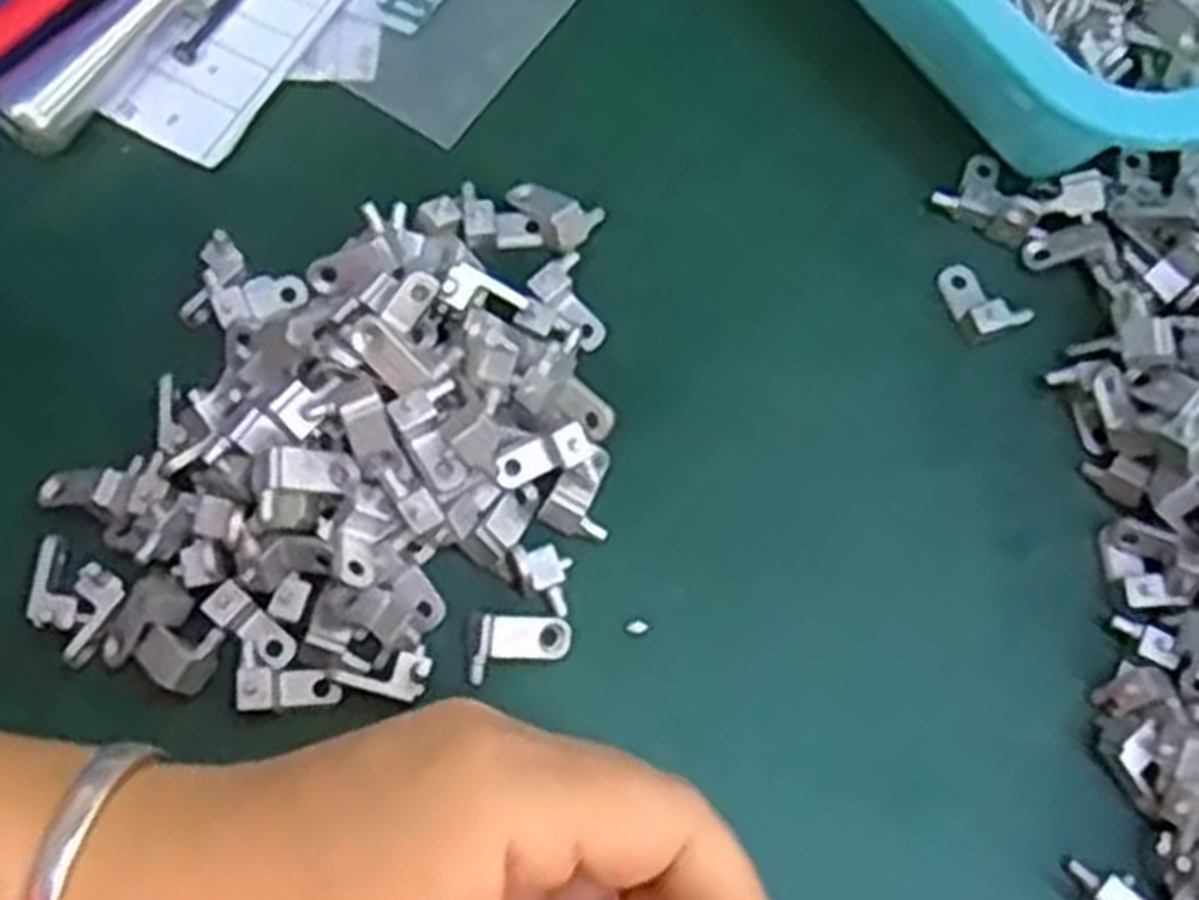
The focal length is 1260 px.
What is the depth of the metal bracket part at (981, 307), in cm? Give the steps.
Opposite edges: (941, 270), (1024, 325)
Actual size ≈ 2.7 cm
Size in pixels = √((1024 - 941)² + (325 - 270)²) = 100 px
Distance from the camera = focal length · actual size / size in pixels = 1260 · 2.7 / 100 = 34.0 cm
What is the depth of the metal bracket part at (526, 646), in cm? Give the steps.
Opposite edges: (471, 649), (570, 648)
Actual size ≈ 2.4 cm
Size in pixels = √((570 - 471)² + (649 - 648)²) = 99 px
Distance from the camera = focal length · actual size / size in pixels = 1260 · 2.4 / 99 = 30.5 cm
